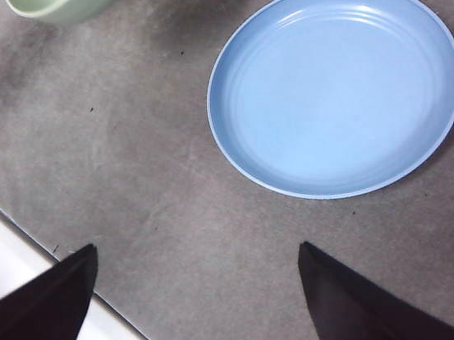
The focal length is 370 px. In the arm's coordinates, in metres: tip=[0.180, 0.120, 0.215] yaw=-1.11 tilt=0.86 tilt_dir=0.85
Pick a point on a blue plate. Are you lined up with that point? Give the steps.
Blue plate: pixel (331, 89)
Spot straight below the gripper: (296, 297)
Gap right in the image ≈ 0.048 m
Gap up in the image ≈ 0.174 m
Image right, in the arm's axes = (cos(yaw), sin(yaw)) = (cos(-1.11), sin(-1.11)) = (0.445, -0.896)
Image up, in the arm's axes = (-sin(yaw), cos(yaw)) = (0.896, 0.445)
Move = gap right × image right + gap up × image up = 0.048 × (0.445, -0.896) + 0.174 × (0.896, 0.445) = (0.177, 0.034) m
Target = tip + move = (0.180, 0.120) + (0.177, 0.034) = (0.357, 0.154) m
Length of the move = √(0.177² + 0.034²) = 0.180 m
Lined up (within 0.02 m)? 0.180 ≥ 0.02, so no
